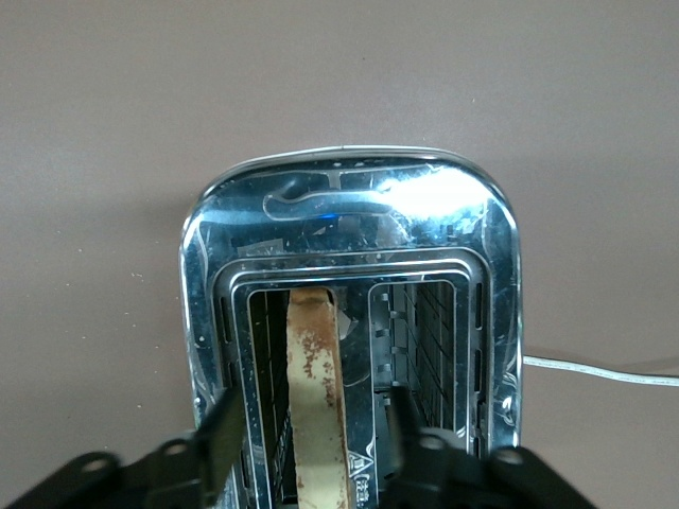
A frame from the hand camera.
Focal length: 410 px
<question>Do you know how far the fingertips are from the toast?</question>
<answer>1.9 centimetres</answer>
